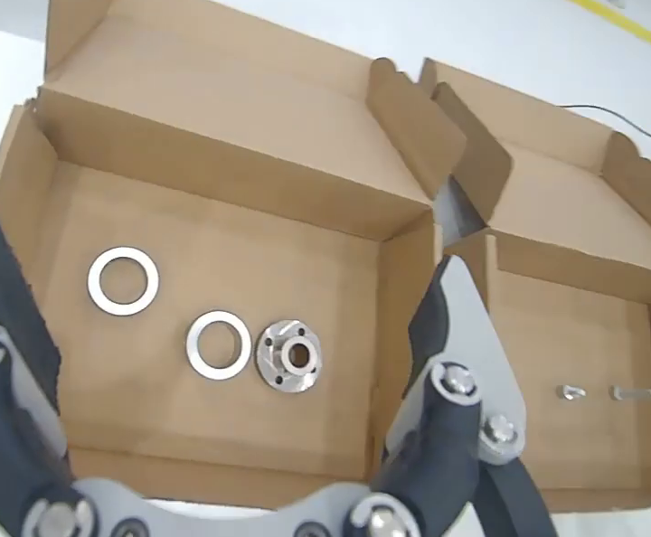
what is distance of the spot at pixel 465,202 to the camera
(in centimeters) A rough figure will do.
48 cm
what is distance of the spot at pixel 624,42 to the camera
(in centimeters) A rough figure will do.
222 cm
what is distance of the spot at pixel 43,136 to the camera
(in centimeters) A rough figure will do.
26 cm
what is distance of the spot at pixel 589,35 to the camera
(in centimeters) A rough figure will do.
208 cm
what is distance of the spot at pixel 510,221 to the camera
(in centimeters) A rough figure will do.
42 cm
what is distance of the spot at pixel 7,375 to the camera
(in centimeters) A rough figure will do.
7 cm
